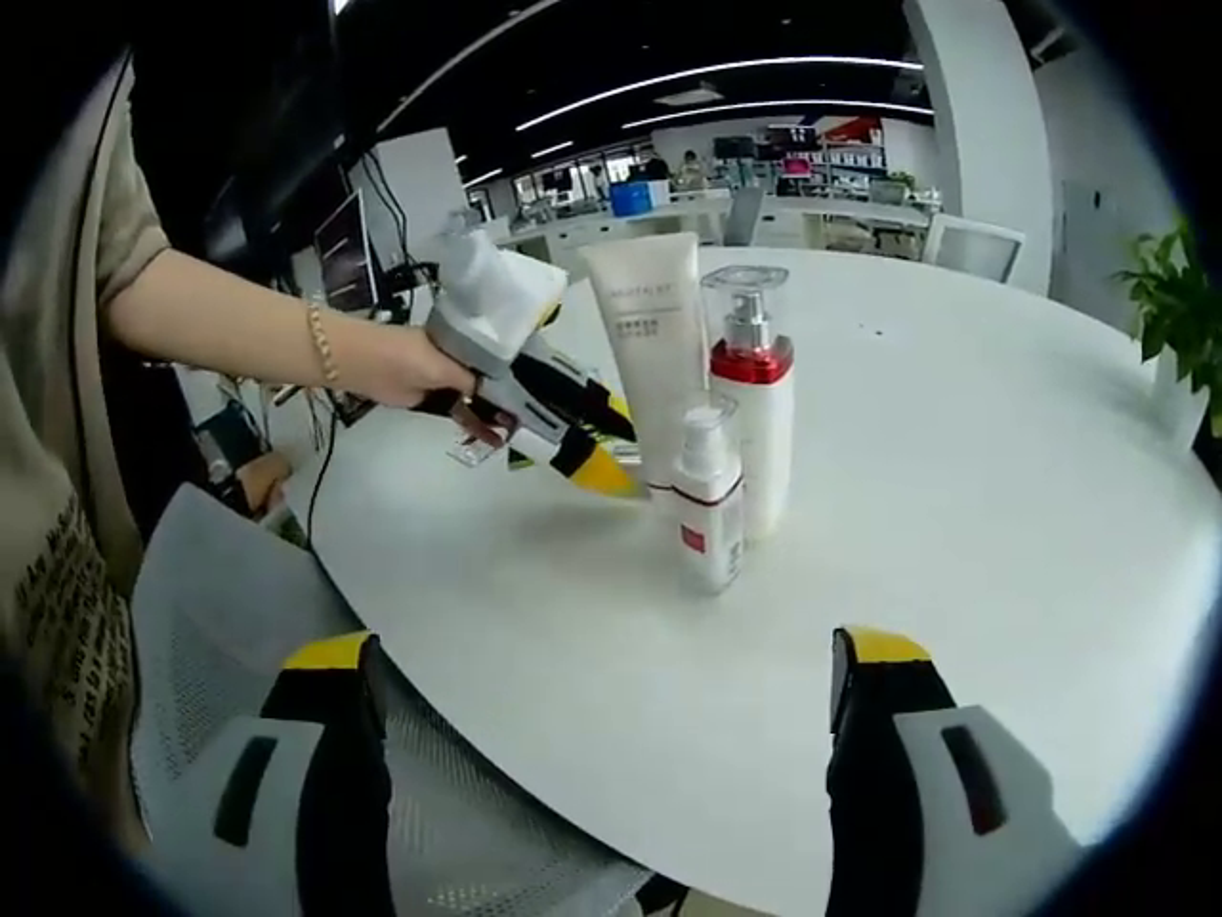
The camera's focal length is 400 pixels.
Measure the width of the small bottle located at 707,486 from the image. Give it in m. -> Approximately 0.033 meters
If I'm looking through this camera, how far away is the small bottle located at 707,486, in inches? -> Approximately 6.8 inches
